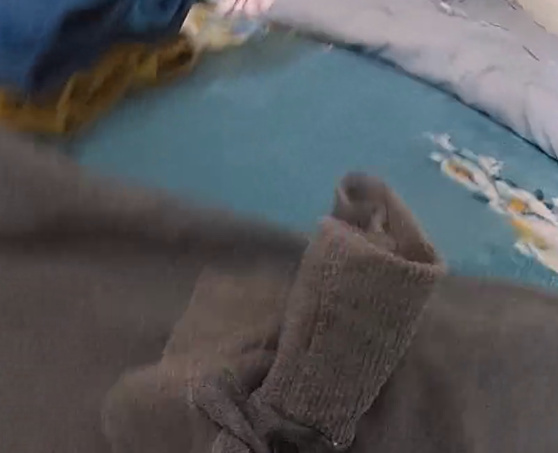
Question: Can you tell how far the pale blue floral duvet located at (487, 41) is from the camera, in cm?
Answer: The camera is 56.8cm from the pale blue floral duvet located at (487, 41).

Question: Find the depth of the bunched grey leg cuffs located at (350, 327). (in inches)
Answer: The camera is 4.9in from the bunched grey leg cuffs located at (350, 327).

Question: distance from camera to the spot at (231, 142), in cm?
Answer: Its depth is about 33.4cm.

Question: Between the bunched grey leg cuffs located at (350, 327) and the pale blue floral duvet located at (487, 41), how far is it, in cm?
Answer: Just about 63.3cm.

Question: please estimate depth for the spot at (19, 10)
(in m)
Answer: Close to 0.267m.

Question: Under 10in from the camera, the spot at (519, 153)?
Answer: nope

